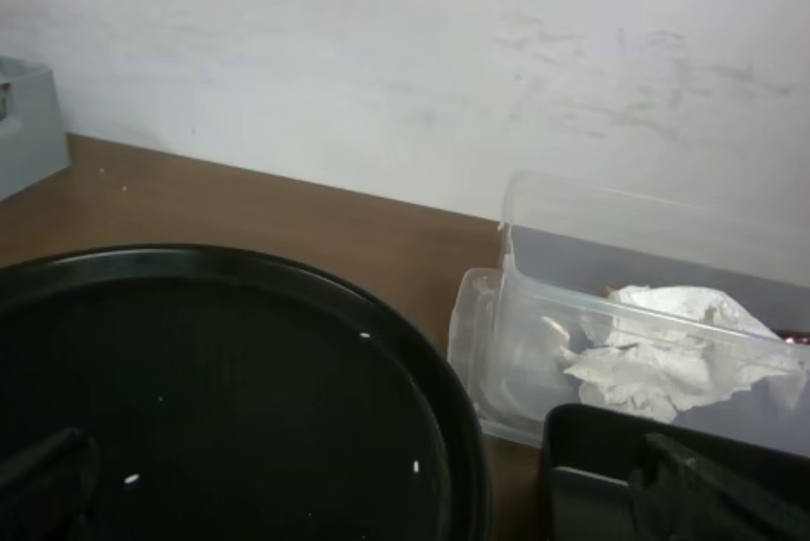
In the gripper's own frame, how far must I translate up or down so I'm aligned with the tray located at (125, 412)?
Down 14.0 cm

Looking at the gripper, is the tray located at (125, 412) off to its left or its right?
Left

